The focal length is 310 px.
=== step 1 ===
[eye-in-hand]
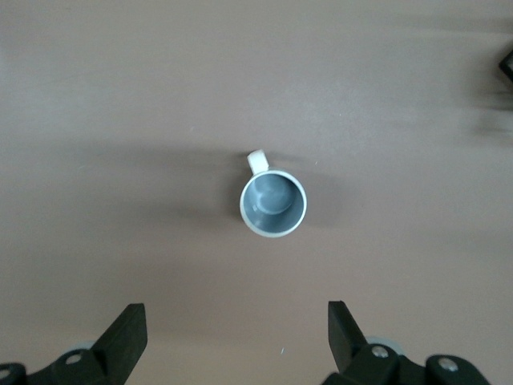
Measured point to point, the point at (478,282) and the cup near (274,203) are 13.8 inches apart.
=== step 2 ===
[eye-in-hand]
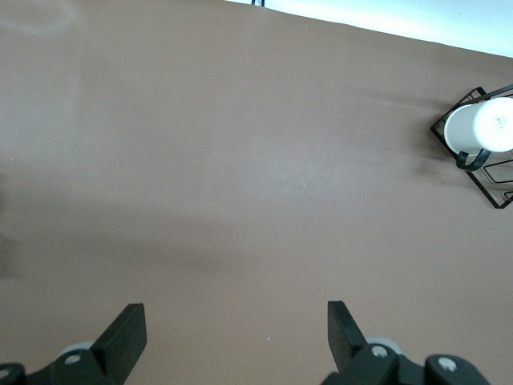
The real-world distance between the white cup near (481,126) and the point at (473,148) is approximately 1.8 inches.
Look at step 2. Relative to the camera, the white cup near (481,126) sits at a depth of 19.3 inches.
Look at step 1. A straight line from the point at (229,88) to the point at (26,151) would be 13.1 inches long.
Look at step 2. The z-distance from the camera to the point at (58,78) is 24.5 inches.
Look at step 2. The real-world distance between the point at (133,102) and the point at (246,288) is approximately 17.4 inches.
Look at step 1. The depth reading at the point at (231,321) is 20.4 inches.
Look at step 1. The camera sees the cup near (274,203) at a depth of 18.5 inches.
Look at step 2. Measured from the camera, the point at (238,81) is 24.8 inches away.
